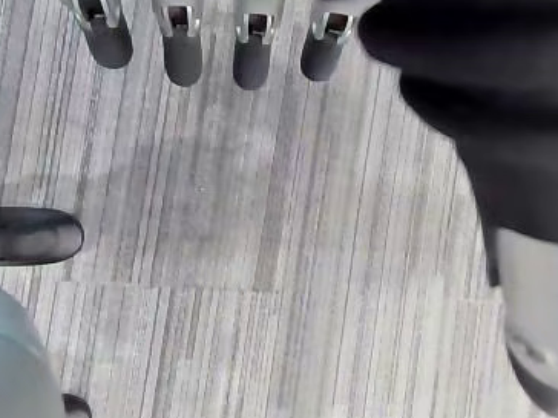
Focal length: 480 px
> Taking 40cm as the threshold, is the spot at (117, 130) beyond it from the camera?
Yes
